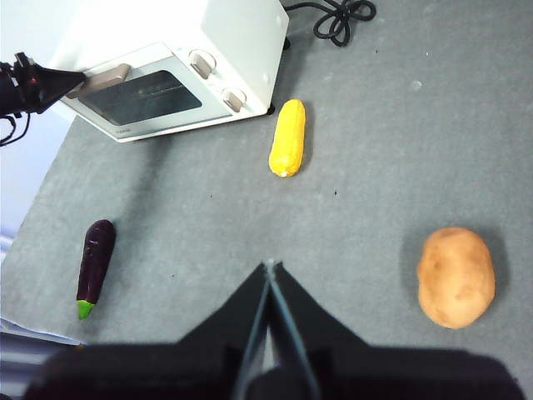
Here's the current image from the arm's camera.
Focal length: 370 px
Question: Dragging the potato to the left in the image: toward the centre or away from the centre?
A. away from the centre B. toward the centre
Answer: B

Question: From the camera's view, which way should the gripper move to reach the potato: left or right?
A. right B. left
Answer: A

